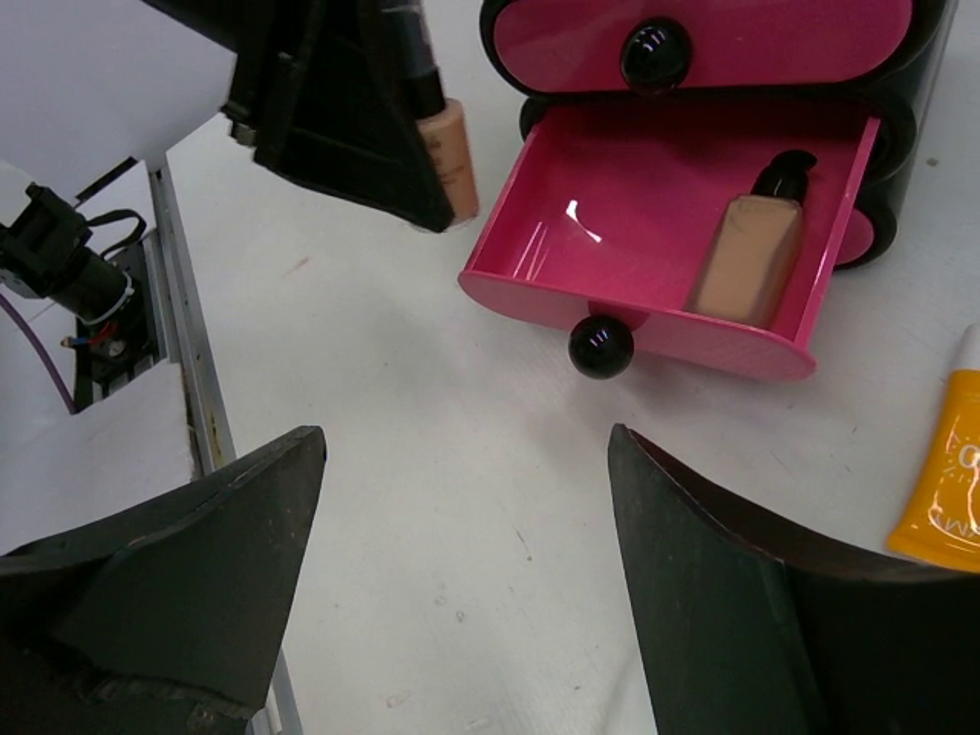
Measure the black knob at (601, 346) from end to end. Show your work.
True size ≈ 2.9 cm
Edges: (568, 346), (633, 346)
Apparent size = 633 − 568 = 65 px
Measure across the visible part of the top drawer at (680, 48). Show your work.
True size ≈ 18.2 cm
Edges: (487, 48), (899, 48)
Apparent size = 899 − 487 = 412 px
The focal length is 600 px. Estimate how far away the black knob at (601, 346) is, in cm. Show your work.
Depth = focal length × true size ÷ apparent size = 600 × 2.9 ÷ 65 = 26.8 cm
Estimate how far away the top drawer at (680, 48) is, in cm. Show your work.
Depth = focal length × true size ÷ apparent size = 600 × 18.2 ÷ 412 = 26.5 cm
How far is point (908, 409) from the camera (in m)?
0.287
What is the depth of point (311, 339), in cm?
48.7
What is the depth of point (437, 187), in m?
0.273
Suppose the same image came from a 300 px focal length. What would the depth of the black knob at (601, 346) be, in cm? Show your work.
Depth = focal length × true size ÷ apparent size = 300 × 2.9 ÷ 65 = 13.4 cm
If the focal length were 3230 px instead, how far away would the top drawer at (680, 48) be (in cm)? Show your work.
Depth = focal length × true size ÷ apparent size = 3230 × 18.2 ÷ 412 = 142.7 cm
